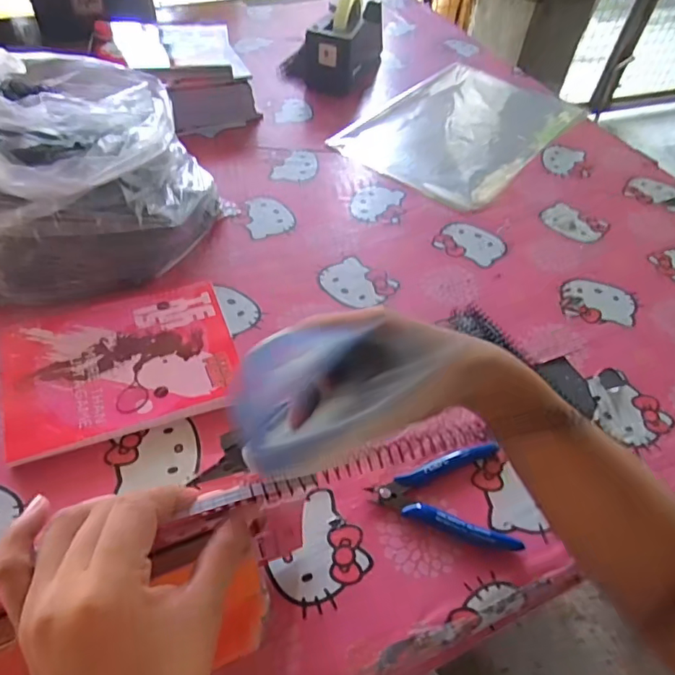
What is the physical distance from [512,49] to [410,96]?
50.98 inches

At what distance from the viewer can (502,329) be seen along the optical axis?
0.542 m

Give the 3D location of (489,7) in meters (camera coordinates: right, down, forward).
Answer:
(0.569, -1.234, 1.929)

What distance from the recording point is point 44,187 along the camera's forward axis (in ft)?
1.447

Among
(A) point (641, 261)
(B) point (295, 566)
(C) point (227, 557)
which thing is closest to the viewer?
(C) point (227, 557)

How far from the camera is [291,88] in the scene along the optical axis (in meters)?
0.870

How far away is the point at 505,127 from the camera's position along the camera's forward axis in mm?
832

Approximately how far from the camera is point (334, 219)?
65.6cm

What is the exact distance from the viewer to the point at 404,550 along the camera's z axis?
395mm

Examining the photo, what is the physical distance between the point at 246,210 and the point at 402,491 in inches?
15.94

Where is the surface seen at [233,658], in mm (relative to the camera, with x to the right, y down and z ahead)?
(-68, 210, 338)

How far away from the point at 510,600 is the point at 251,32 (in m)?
1.070

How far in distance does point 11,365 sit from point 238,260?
0.248 meters

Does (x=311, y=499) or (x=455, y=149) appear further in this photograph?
(x=455, y=149)

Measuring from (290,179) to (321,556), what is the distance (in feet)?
1.630

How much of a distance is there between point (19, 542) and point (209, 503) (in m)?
0.081

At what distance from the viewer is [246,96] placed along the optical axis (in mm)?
761

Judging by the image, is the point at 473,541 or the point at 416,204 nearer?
the point at 473,541

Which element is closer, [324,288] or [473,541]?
[473,541]

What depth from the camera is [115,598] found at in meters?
0.193

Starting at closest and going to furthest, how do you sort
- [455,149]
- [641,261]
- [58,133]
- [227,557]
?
1. [227,557]
2. [58,133]
3. [641,261]
4. [455,149]

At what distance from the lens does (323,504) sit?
0.413 metres

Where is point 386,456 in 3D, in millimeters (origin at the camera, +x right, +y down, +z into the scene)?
(44, 108, 469)
